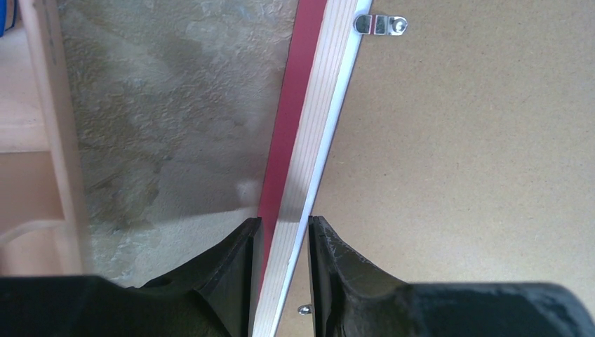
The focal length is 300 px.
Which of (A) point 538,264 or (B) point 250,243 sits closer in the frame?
(B) point 250,243

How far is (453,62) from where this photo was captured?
0.510 feet

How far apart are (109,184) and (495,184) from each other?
21.9 centimetres

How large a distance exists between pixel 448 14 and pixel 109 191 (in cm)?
17.0

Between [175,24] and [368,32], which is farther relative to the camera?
[368,32]

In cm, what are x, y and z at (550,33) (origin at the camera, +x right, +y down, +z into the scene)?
(13.4, -7.5, 16.1)

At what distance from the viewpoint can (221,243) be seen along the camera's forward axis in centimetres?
10.4

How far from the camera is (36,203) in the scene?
7.8cm

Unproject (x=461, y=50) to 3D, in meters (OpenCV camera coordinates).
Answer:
(0.082, -0.062, 0.153)

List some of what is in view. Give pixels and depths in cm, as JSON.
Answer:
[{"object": "metal turn clip", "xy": [379, 24], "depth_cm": 13.6}]

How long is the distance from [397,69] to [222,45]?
8.7cm

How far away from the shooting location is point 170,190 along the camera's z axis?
0.131 metres

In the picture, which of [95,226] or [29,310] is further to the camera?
[95,226]

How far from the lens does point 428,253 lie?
21.4 centimetres

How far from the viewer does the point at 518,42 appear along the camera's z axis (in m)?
0.159

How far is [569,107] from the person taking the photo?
0.185 meters

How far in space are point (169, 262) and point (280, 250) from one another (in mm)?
57

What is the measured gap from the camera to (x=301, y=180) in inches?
6.00
